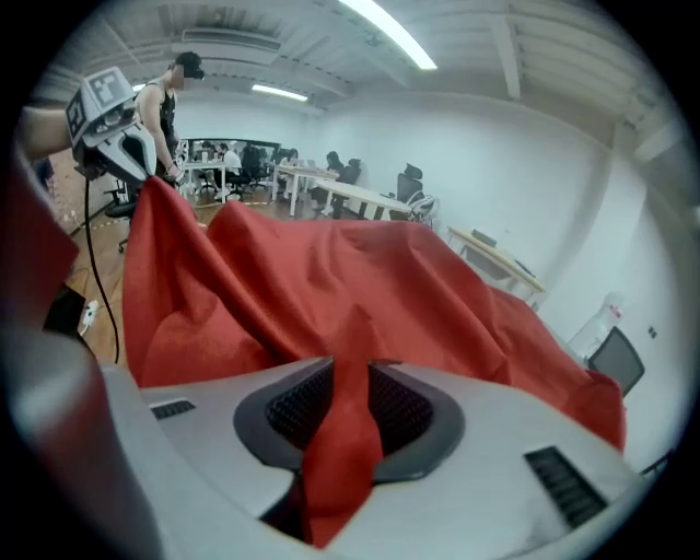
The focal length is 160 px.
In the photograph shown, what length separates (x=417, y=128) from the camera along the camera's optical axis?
203.8 cm

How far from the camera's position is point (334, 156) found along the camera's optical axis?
8.913 feet

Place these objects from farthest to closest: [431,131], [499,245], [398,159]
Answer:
[398,159]
[431,131]
[499,245]

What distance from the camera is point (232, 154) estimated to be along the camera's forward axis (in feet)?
7.646

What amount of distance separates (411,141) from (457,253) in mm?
1963

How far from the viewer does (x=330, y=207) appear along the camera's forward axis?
10.297 feet

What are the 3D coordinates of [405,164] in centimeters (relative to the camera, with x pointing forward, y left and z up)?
(241.6, -92.2, 187.2)

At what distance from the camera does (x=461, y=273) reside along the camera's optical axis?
0.909 ft

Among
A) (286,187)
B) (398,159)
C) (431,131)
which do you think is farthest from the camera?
(286,187)

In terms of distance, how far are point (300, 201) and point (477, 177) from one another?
11.227 ft

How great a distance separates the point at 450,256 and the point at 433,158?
8.843ft

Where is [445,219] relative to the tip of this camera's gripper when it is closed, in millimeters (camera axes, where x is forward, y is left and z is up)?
(2083, -1417, 884)

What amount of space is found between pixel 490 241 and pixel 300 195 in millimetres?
3710

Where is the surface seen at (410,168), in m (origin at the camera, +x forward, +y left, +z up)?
(2.031, -0.850, 1.506)

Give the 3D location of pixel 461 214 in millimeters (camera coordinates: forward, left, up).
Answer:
(2006, -1559, 852)

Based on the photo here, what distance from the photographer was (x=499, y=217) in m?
1.625

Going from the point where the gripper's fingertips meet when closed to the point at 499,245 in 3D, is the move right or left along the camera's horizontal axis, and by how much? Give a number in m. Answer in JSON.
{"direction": "right", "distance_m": 1.540}

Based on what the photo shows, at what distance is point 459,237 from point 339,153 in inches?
141.87

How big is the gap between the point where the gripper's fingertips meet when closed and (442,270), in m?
0.262

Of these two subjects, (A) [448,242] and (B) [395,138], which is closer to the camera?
(A) [448,242]

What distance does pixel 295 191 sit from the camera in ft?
8.189

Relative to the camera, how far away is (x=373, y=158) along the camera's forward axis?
2.831 metres

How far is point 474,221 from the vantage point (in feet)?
6.206

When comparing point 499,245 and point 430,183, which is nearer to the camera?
point 499,245

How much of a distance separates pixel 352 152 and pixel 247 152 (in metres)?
2.320
